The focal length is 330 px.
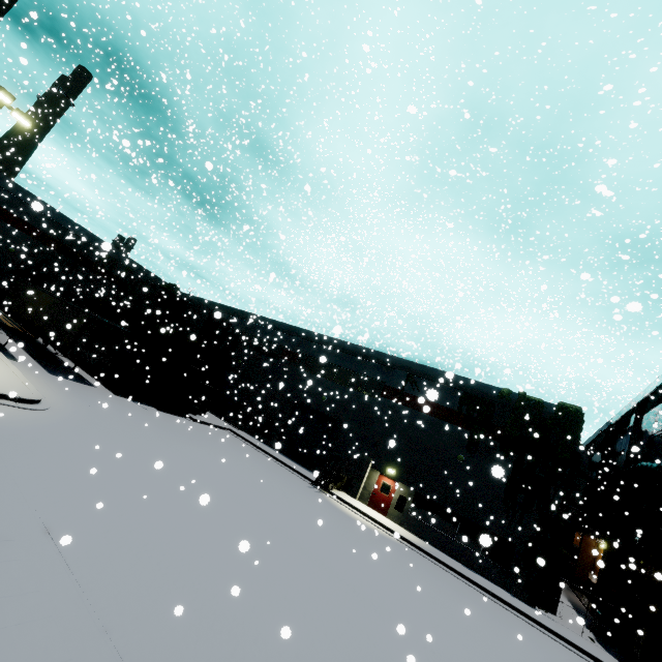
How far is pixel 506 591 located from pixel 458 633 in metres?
9.98

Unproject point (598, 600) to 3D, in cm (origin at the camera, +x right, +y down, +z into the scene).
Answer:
(1871, 1885, 2316)

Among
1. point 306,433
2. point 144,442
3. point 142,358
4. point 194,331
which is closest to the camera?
point 144,442

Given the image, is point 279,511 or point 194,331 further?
point 194,331

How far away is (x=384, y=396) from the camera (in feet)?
85.0

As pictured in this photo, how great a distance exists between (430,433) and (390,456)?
332cm

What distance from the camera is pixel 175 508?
1012cm

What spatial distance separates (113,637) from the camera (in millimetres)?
5070

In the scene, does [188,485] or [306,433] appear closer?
[188,485]

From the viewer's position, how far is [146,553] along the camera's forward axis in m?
7.38

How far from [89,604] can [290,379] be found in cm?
2512

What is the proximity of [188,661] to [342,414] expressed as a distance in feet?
71.6

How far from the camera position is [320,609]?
8.44m

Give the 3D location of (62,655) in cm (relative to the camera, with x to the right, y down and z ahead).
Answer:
(-363, 439, 448)

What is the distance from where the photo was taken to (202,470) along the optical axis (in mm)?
14867

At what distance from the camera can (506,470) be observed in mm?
20484

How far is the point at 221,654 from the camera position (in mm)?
5707

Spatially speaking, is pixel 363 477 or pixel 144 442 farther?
pixel 363 477

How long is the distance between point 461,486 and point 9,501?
21660mm

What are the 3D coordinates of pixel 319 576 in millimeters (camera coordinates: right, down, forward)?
(-366, 7555, 10180)

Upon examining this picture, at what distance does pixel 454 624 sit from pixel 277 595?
7.38m

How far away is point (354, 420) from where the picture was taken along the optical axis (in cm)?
2616

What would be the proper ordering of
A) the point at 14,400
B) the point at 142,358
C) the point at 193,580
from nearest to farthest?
1. the point at 193,580
2. the point at 14,400
3. the point at 142,358
